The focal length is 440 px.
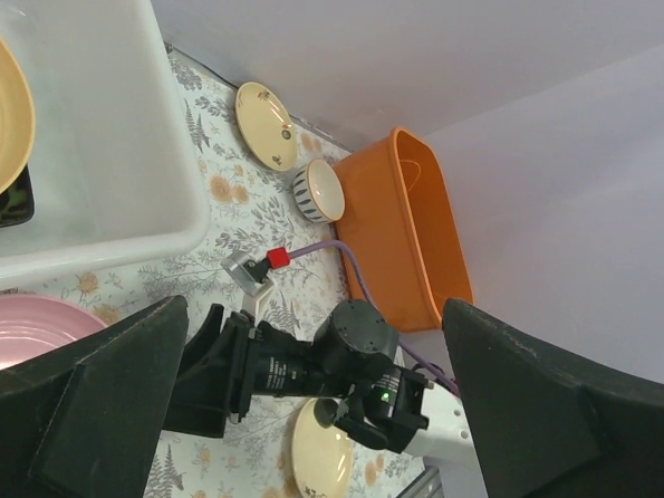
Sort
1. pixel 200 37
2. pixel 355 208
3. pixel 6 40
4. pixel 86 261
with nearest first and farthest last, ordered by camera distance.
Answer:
pixel 86 261 → pixel 6 40 → pixel 200 37 → pixel 355 208

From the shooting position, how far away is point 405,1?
1.987 feet

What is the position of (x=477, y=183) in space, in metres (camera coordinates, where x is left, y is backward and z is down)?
(-0.319, -0.973, -0.144)

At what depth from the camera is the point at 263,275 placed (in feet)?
1.341

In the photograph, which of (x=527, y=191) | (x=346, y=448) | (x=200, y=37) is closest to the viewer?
(x=200, y=37)

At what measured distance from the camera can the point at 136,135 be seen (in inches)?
15.47

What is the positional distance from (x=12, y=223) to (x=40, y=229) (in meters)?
0.046

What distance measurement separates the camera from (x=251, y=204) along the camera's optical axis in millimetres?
648

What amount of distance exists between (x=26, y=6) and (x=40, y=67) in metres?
0.054

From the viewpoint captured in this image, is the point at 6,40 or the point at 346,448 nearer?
the point at 6,40

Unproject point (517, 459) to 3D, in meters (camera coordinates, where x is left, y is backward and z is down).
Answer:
(-0.040, -0.095, 0.045)

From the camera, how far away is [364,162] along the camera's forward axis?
790 millimetres

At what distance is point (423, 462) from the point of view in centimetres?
92.6

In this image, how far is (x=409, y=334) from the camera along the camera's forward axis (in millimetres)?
1015

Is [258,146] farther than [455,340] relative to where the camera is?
Yes

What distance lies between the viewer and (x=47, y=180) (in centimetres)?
39.2

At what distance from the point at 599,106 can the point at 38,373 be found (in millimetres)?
1018

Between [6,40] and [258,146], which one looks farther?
[258,146]

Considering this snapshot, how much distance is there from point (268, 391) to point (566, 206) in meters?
0.736

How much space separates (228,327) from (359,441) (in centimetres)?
17.3

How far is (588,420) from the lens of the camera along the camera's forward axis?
0.229 feet

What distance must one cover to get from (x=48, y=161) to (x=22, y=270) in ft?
0.649

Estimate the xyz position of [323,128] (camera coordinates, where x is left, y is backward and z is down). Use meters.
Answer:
(0.019, -0.907, -0.248)
